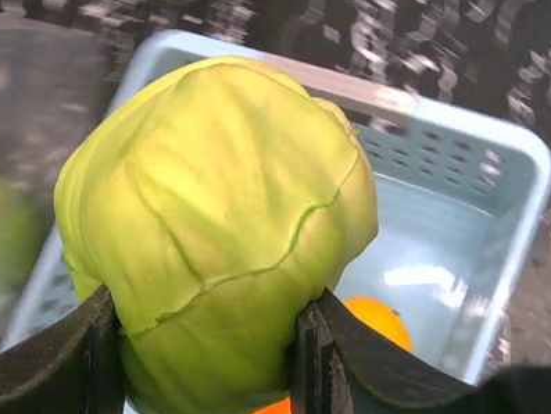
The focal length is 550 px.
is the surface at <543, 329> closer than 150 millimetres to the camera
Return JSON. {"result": false}
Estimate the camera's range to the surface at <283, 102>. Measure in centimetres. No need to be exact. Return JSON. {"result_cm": 12}
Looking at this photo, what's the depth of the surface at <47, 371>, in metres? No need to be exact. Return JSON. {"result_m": 0.08}
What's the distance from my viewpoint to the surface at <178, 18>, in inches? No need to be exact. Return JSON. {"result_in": 16}
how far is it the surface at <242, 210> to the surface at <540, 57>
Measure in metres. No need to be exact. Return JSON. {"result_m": 0.29}
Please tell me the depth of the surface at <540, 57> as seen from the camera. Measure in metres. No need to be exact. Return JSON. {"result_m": 0.33}
